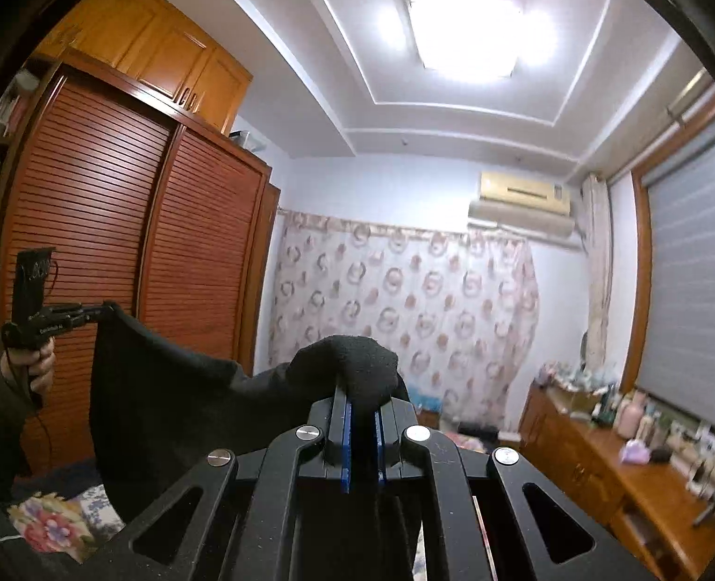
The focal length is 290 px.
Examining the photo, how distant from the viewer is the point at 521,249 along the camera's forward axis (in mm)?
1958

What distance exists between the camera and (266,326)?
2.530m

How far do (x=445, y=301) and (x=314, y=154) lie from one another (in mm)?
1718

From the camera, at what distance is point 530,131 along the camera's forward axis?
5.000 feet

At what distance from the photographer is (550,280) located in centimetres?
188.8

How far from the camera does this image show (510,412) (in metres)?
1.877

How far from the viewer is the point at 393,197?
7.524 ft

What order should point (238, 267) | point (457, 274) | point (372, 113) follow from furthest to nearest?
point (457, 274) → point (372, 113) → point (238, 267)

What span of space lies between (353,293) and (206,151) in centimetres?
156.1

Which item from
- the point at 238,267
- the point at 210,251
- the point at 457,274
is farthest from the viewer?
the point at 457,274

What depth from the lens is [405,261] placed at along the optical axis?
2229 millimetres

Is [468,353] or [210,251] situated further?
[468,353]

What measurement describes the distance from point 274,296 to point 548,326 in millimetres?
2319

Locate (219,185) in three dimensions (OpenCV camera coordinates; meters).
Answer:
(-0.656, -0.505, 1.212)

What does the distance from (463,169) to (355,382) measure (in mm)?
2459

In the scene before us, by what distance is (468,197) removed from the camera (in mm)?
2117

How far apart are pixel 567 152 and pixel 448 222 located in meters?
1.157

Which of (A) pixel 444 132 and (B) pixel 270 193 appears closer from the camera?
(A) pixel 444 132

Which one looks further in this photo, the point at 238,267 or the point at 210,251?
the point at 238,267

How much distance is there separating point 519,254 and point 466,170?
0.813 meters

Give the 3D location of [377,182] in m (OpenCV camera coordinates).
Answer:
(0.165, -0.912, 2.343)

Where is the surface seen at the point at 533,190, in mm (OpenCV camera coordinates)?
(1358, -792, 1853)

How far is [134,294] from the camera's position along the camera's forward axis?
863 mm
